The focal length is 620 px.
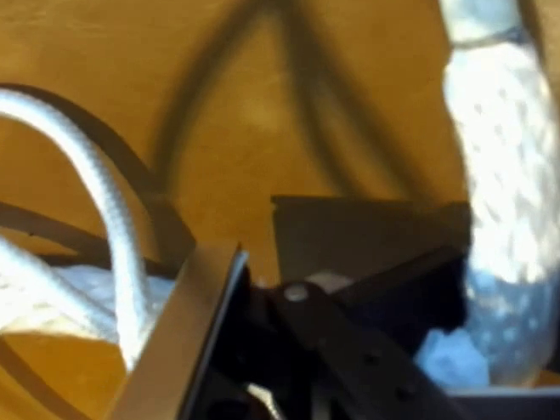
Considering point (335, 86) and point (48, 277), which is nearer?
point (335, 86)

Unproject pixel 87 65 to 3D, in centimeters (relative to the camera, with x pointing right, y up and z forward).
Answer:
(-4.6, 3.6, 15.6)

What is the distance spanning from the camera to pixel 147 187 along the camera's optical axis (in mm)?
167

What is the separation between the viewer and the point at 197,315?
113 millimetres

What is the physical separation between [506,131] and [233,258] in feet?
0.202

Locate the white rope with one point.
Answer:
(509, 153)

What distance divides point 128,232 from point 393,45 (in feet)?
0.259

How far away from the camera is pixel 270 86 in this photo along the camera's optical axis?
147 millimetres

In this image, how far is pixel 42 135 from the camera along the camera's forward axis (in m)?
0.167

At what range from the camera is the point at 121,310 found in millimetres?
158

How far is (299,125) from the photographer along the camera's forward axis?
0.150m

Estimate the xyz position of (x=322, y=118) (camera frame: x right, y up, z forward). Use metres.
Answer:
(0.010, 0.022, 0.148)

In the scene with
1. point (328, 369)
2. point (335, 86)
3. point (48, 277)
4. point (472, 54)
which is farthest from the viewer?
point (48, 277)

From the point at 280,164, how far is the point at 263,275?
1.27 inches

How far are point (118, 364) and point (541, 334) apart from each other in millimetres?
121

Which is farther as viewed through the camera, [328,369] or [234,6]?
[234,6]

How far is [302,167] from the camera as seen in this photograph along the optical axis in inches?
6.06

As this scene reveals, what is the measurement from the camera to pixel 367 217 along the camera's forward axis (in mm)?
155
